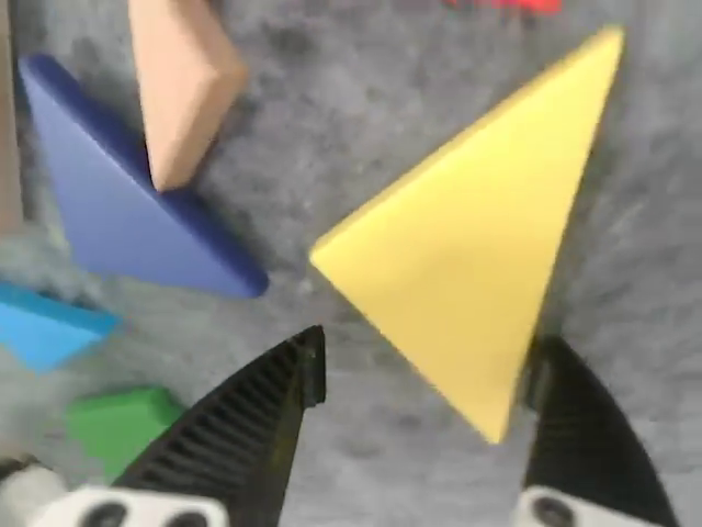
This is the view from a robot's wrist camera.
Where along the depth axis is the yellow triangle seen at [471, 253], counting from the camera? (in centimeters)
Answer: 10.2 centimetres
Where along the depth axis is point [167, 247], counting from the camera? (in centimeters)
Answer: 11.3 centimetres
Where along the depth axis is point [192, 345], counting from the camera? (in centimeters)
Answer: 13.7 centimetres
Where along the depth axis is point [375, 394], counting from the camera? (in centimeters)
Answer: 13.4 centimetres
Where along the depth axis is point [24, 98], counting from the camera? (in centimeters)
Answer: 11.2 centimetres
